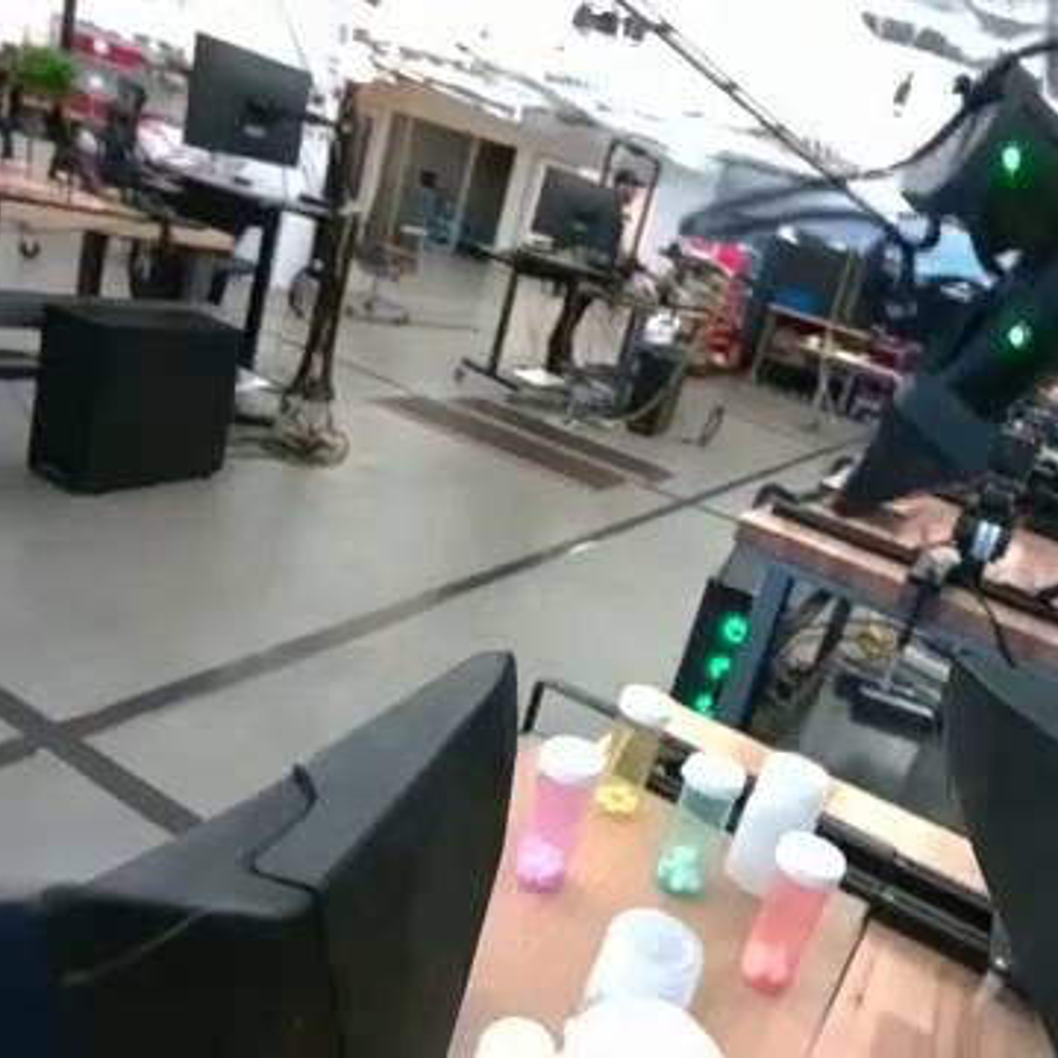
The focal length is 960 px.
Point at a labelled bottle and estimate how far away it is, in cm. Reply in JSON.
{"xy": [712, 774], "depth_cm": 41.7}
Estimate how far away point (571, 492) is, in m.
4.63
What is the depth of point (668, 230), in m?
5.42
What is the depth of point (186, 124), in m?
3.36
